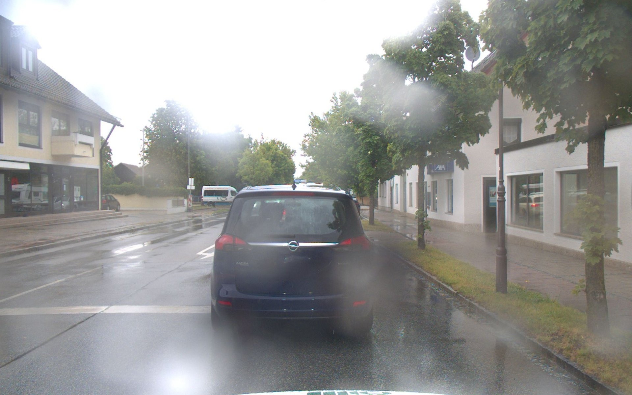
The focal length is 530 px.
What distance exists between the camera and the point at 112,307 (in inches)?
289

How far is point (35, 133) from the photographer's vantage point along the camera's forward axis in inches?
1113

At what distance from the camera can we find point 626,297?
778cm

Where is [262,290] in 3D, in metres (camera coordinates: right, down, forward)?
(-0.59, 0.92, 5.31)

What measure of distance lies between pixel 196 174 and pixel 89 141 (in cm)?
2312

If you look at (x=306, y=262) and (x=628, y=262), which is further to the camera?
(x=628, y=262)

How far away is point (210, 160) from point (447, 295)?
49669 millimetres

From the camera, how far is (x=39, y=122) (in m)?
28.6

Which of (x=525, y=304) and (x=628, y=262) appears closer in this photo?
(x=525, y=304)

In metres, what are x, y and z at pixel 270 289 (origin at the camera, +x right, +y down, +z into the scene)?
(-0.50, 0.90, 5.28)

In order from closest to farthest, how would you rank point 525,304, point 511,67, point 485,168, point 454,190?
point 511,67
point 525,304
point 485,168
point 454,190

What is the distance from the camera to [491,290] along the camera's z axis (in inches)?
315

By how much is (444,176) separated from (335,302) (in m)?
22.6

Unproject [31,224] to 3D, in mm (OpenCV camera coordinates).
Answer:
(-13314, 1322, 24421)

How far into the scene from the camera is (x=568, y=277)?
9971 mm

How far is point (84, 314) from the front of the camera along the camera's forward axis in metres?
6.91

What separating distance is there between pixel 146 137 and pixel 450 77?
4642cm

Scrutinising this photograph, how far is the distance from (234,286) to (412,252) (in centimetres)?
886

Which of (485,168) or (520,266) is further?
(485,168)

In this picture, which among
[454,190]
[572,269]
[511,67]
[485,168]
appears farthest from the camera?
[454,190]

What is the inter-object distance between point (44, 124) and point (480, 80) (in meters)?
24.1

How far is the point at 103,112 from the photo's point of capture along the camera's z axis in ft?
119

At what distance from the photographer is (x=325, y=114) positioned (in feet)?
174
